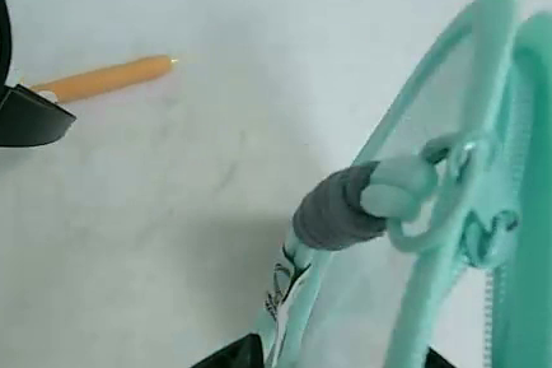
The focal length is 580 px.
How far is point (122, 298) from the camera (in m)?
0.30
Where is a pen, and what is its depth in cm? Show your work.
Pixel: (111, 75)
Endpoints: (52, 94), (175, 62)
Size in pixels = sqrt((175 - 52)^2 + (94 - 62)^2) = 127 px
Real size ≈ 6.8 cm
Depth = focal length * real size / size in pixels = 580 * 6.8 / 127 = 31.1 cm
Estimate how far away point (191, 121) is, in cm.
32.4
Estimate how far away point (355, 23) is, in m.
0.34
